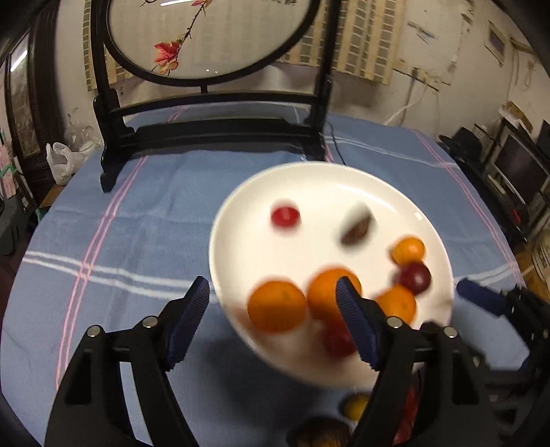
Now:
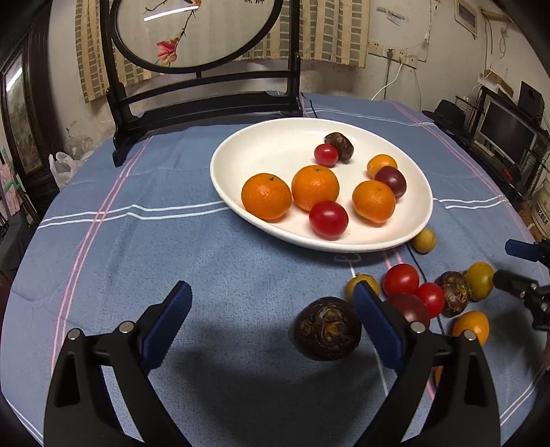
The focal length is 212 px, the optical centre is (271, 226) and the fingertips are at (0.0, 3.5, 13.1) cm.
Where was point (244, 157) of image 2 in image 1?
[252, 227]
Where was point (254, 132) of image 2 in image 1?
[267, 184]
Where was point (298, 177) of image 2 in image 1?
[316, 284]
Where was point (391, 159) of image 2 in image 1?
[420, 244]
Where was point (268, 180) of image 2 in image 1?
[281, 295]
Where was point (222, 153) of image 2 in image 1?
[224, 220]
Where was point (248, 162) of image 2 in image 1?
[256, 236]
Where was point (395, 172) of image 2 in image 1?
[422, 270]
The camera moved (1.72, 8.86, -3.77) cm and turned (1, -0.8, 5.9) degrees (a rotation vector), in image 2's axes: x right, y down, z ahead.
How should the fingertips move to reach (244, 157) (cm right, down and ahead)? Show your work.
Same point in image 1: (252, 227)
Lens distortion: small
With the camera's turn undone = (252, 227) rotated by (-1, 0.8, -5.9) degrees = (255, 232)
Disparity in y = 232 - 157 = 75 px
Pixels from centre = 232 - 226 = 6 px
Depth = (focal length * move down - pixels from centre * move ahead) / disparity = (212 * 8.86 - 6 * (-3.77)) / 75 = (1878.32 - (-22.62)) / 75 = 1900.94 / 75 = 25.3 cm
Right of the camera ≈ -3.4 cm
Down from the camera ≈ -8.6 cm
From the fingertips = (right, down, depth) - fingertips = (-3.4, -8.6, 25.3) - (0.0, 3.5, 13.1) = (-3.4, -12.1, 12.2) cm
Between the fingers? no
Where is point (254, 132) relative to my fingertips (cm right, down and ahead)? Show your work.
Same point in image 1: (267, 184)
Lens distortion: too large to triangulate
Depth by eye ≈ 27.9 cm
Right of the camera ≈ -2.4 cm
Down from the camera ≈ -13.3 cm
From the fingertips = (right, down, depth) - fingertips = (-2.4, -13.3, 27.9) - (0.0, 3.5, 13.1) = (-2.4, -16.8, 14.8) cm
Between the fingers? no
